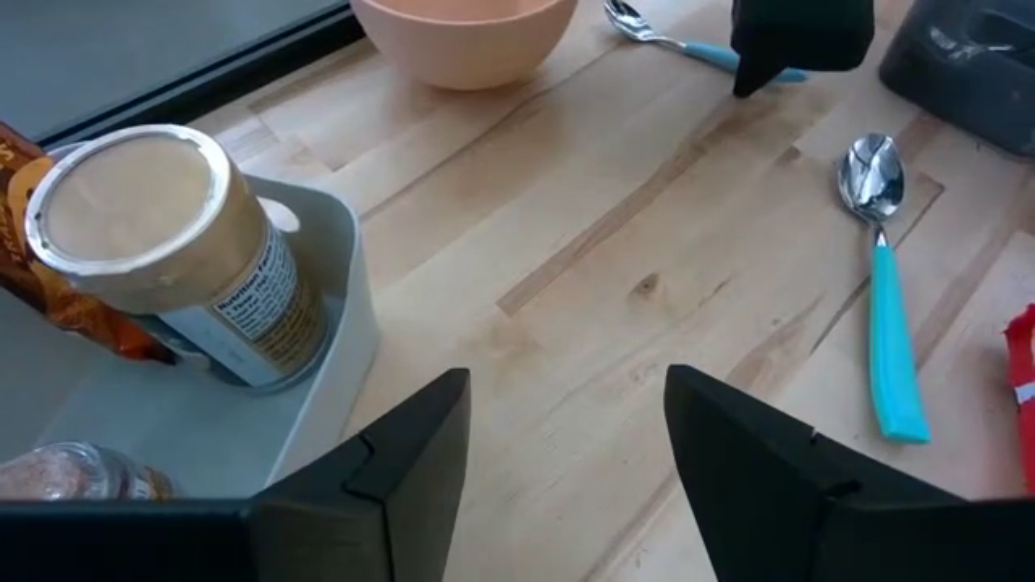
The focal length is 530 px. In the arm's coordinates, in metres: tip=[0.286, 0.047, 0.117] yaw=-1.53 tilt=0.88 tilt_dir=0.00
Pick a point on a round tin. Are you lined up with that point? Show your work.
Round tin: pixel (162, 243)
Spot straight below the gripper: (532, 496)
Offset right in the picture ≈ -0.114 m
Offset up in the picture ≈ 0.051 m
Picture right, in the arm's axes = (cos(yaw), sin(yaw)) = (cos(-1.53), sin(-1.53)) = (0.041, -0.999)
Picture up, in the arm's axes = (-sin(yaw), cos(yaw)) = (0.999, 0.041)
Move = offset right * picture right + offset up * picture up = -0.114 * (0.041, -0.999) + 0.051 * (0.999, 0.041) = (0.046, 0.116) m
New position = tip + move = (0.286, 0.047) + (0.046, 0.116) = (0.332, 0.163) m
Distance to move = sqrt(0.046^2 + 0.116^2) = 0.125 m
Lined up (within 0.02 m)? 0.125 >= 0.02, so no
